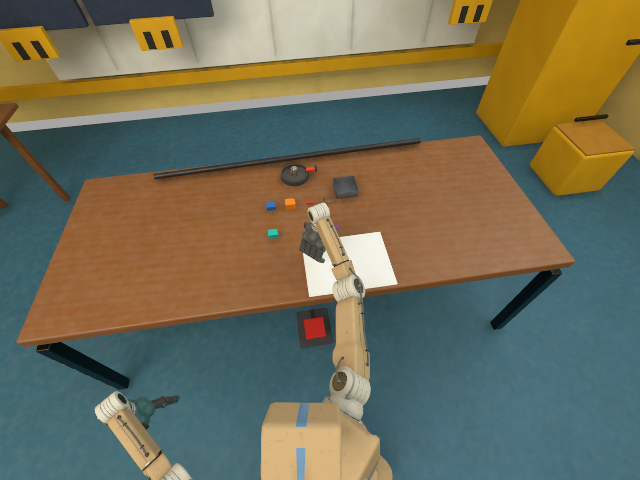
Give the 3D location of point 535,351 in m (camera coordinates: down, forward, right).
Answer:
(0.720, 2.088, 1.392)

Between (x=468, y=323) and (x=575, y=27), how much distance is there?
2411 millimetres

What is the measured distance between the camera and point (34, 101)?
11.991 feet

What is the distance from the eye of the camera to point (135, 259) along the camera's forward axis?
1.639 metres

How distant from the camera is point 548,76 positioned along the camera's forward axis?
2.777 m

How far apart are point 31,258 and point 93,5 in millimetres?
2053

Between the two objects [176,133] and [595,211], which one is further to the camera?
[176,133]

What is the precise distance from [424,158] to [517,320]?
50.49 inches

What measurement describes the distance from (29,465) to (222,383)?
1.072 m

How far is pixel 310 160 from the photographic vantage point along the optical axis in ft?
6.823

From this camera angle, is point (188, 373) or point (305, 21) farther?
point (305, 21)

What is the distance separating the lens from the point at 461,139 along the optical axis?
218.0cm

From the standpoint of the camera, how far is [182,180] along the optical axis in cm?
198.9

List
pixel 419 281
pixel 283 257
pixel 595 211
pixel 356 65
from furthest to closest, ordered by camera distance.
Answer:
pixel 356 65
pixel 595 211
pixel 283 257
pixel 419 281

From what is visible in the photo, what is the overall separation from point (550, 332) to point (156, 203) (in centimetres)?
264.0

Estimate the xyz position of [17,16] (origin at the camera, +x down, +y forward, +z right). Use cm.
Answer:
(-171.0, 247.4, -231.5)

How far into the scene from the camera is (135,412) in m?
1.143

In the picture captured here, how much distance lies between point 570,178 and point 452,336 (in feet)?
5.864

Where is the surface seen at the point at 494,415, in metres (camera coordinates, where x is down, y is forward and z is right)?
(1.017, 1.873, 1.011)

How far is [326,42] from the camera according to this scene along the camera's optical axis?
3.364 meters

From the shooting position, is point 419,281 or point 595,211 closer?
point 419,281

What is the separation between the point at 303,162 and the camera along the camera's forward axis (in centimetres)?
206.9

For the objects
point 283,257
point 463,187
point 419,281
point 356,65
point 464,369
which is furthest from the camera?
point 356,65
